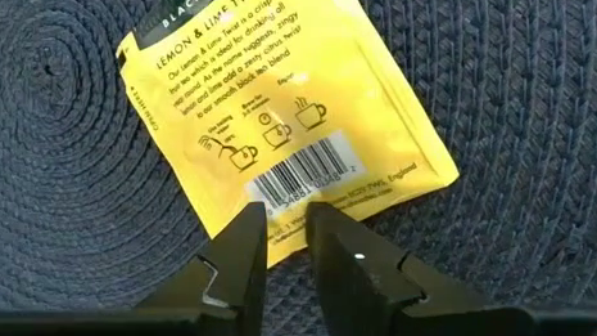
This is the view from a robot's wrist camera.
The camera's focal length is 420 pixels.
The camera depth at the yellow tea packet seen at [273, 92] is 9.9 cm.
The hand-frame displacement from the fingertips to the barcode seen at [293, 200] is 0.2 cm left, 1.0 cm up and 0.4 cm back.
To line the gripper up with the yellow tea packet seen at [273, 92], it needs to move 0.7 cm left.
The gripper-frame vertical offset from the gripper line to the yellow tea packet seen at [273, 92] comes out to 3.5 cm up.
